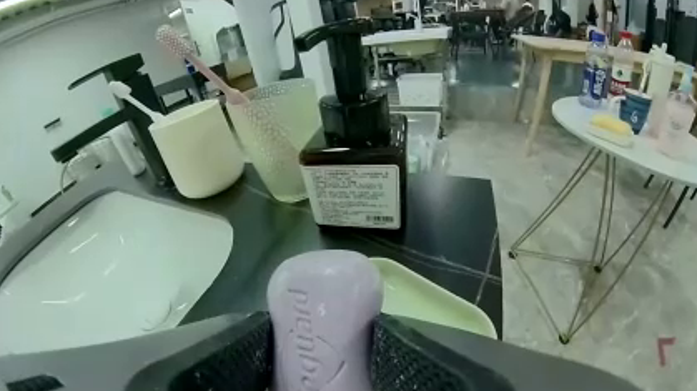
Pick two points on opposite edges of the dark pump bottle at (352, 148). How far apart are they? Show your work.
Physical span ≈ 13.0 cm
Opposite edges: (348, 20), (356, 227)
Span in the image = sqrt((356 - 348)^2 + (227 - 20)^2) = 207 px
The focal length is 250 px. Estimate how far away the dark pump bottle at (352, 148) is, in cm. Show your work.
Distance = focal length * physical span / span in the image = 250 * 13.0 / 207 = 15.7 cm
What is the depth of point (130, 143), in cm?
37.5
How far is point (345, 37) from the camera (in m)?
0.13
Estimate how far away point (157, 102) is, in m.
0.29
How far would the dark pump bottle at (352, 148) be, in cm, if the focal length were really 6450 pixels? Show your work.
Distance = focal length * physical span / span in the image = 6450 * 13.0 / 207 = 405.1 cm
